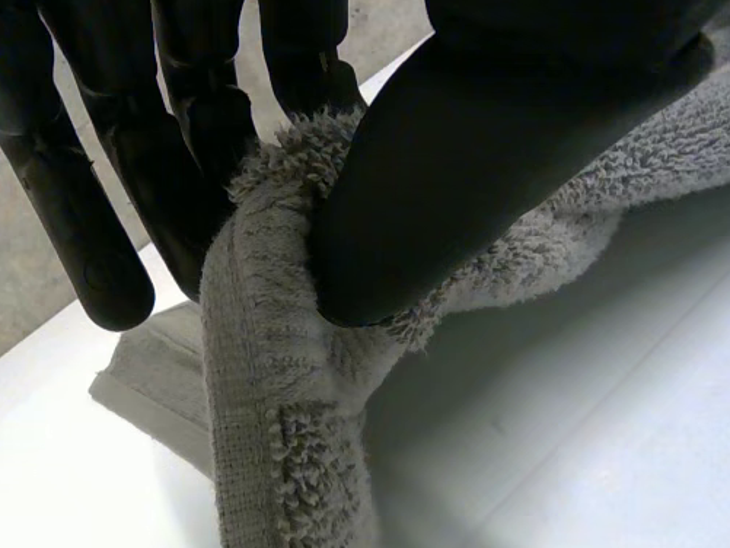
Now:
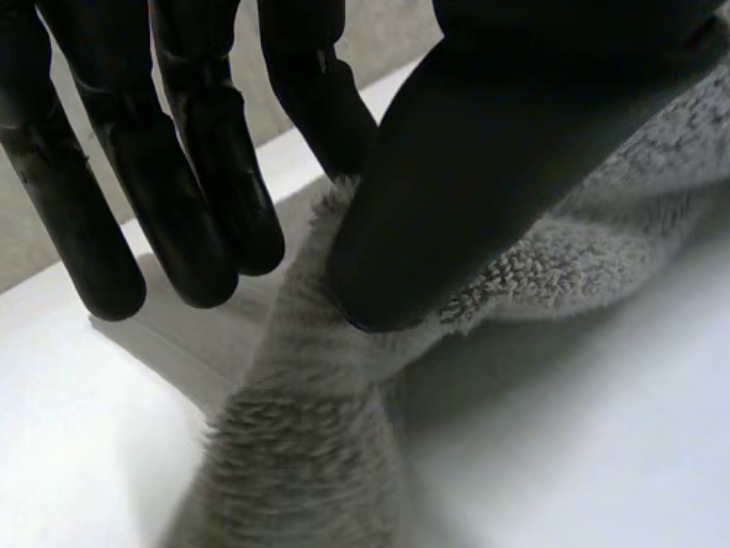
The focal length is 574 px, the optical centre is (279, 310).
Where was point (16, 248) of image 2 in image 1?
[1, 315]
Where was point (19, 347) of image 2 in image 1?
[19, 423]
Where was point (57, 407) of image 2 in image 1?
[68, 490]
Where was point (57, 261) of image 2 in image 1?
[43, 322]
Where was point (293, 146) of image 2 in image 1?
hidden
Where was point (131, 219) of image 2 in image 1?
hidden
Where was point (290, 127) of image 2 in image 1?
hidden
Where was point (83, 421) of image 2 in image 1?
[97, 505]
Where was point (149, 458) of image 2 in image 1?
[169, 542]
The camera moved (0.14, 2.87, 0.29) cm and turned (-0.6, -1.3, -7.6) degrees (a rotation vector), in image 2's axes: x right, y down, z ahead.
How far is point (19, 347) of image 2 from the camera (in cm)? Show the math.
In image 1: (19, 423)
Lens distortion: small
Corrected for the turn = (19, 423) rotated by (0.6, 1.3, 7.6) degrees = (23, 382)
Disparity in y = 382 - 347 = 35 px
Pixels from centre = 382 - 310 = 72 px
Depth = (focal length · move down - pixels from centre · move ahead) / disparity = (574 · 2.87 - 72 · 0.29) / 35 = (1647.38 - 20.88) / 35 = 1626.5 / 35 = 46.5 cm
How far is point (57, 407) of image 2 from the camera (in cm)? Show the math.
In image 1: (68, 490)
Lens distortion: small
Corrected for the turn = (68, 490) rotated by (0.6, 1.3, 7.6) degrees = (62, 454)
Disparity in y = 454 - 407 = 47 px
Pixels from centre = 454 - 310 = 144 px
Depth = (focal length · move down - pixels from centre · move ahead) / disparity = (574 · 2.87 - 144 · 0.29) / 47 = (1647.38 - 41.76) / 47 = 1605.62 / 47 = 34.2 cm
